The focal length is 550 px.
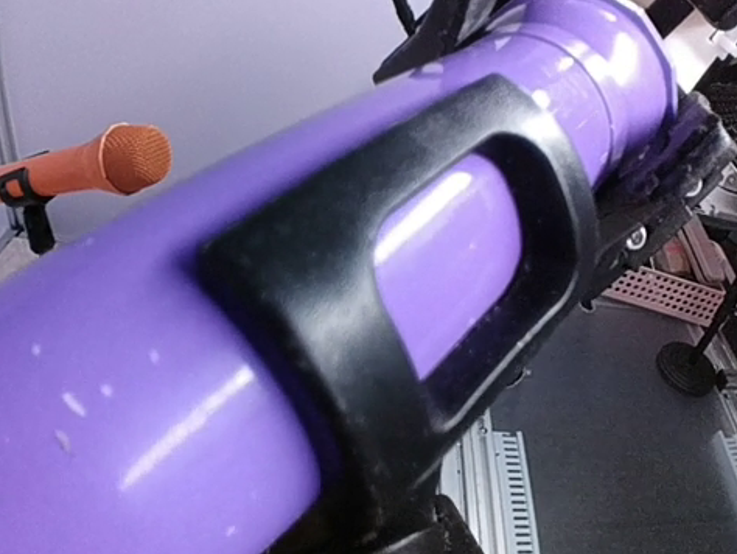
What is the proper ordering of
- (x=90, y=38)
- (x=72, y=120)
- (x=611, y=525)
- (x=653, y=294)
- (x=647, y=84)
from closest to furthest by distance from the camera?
1. (x=647, y=84)
2. (x=611, y=525)
3. (x=90, y=38)
4. (x=72, y=120)
5. (x=653, y=294)

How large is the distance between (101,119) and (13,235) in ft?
0.943

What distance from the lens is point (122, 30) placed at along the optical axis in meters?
0.686

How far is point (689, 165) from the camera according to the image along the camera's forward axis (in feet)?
0.432

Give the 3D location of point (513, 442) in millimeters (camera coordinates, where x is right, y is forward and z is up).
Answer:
(184, 662, -210)

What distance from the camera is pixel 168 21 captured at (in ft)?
2.230

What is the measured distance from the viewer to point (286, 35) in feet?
2.288

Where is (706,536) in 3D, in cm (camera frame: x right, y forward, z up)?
(43.4, 56.1, -33.6)

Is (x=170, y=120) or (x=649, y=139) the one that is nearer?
(x=649, y=139)

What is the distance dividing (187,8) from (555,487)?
79.1 cm

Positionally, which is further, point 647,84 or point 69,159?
point 69,159

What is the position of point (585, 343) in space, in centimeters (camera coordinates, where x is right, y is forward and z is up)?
(34.2, 82.1, -10.7)

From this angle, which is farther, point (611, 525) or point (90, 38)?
point (90, 38)

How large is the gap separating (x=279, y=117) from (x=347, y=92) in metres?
0.108

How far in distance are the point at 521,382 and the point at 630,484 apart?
212 mm

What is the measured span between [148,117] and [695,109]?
0.799 meters

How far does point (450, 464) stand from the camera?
0.627 metres

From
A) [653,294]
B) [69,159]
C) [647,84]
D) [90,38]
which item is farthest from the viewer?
[653,294]

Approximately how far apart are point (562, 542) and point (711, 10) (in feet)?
1.911

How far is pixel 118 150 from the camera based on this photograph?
319 mm

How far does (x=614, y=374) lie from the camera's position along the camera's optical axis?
774mm

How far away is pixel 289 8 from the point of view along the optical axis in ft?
2.213

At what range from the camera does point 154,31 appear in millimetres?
689
